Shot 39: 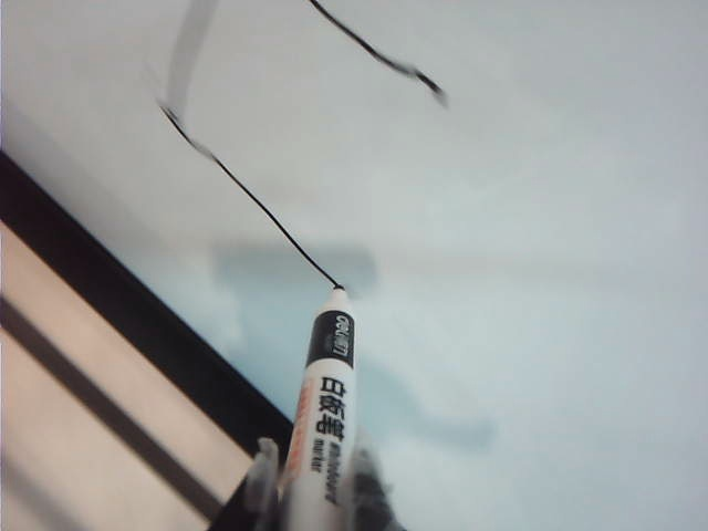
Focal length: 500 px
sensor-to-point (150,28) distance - 30.9 cm.
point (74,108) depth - 30.9 cm.
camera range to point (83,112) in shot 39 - 30.8 cm.
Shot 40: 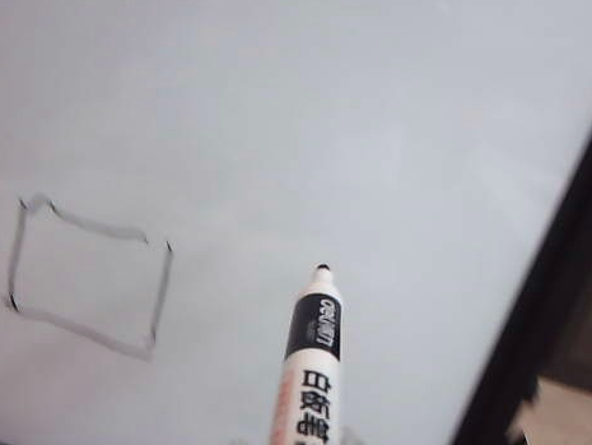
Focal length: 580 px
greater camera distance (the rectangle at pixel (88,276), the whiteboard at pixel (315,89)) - The rectangle.
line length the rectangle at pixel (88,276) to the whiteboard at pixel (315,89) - 24.9 cm.
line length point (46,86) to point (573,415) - 207.9 cm.
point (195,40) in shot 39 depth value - 31.2 cm.
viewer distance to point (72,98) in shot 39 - 30.9 cm.
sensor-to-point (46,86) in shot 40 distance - 44.7 cm.
